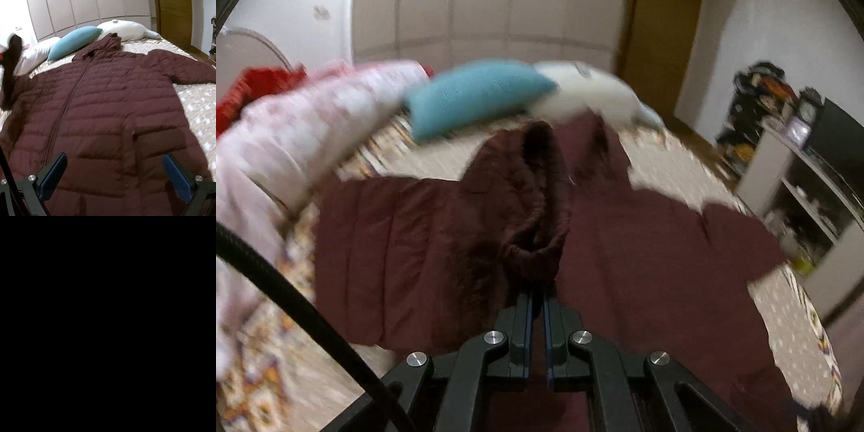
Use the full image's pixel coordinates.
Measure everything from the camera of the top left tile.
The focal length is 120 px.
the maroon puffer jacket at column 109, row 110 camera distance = 0.21 metres
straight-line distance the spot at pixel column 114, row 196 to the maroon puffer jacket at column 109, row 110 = 0.15 metres
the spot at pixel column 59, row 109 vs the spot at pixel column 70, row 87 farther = the spot at pixel column 70, row 87
